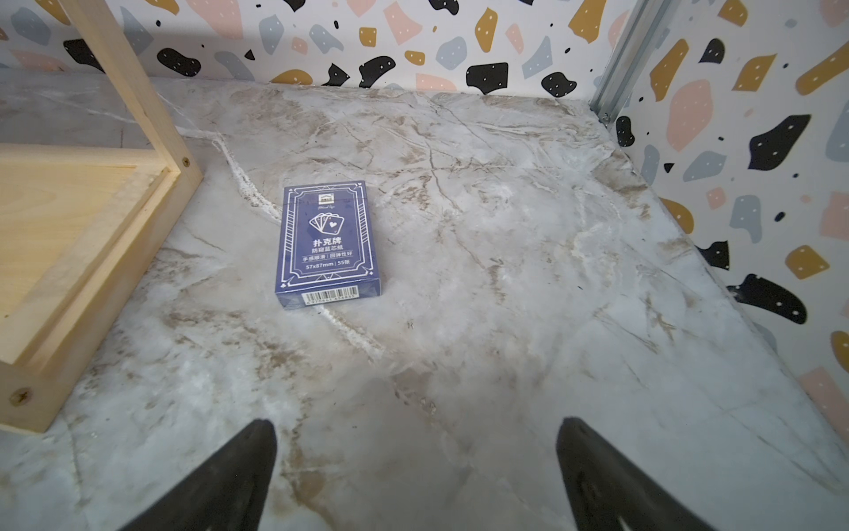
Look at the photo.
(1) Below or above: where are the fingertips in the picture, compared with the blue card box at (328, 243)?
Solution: Below.
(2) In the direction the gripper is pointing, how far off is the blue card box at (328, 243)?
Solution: 11.1 cm.
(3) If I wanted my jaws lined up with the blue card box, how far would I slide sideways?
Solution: 5.8 cm left.
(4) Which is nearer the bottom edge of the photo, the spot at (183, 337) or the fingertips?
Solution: The fingertips.
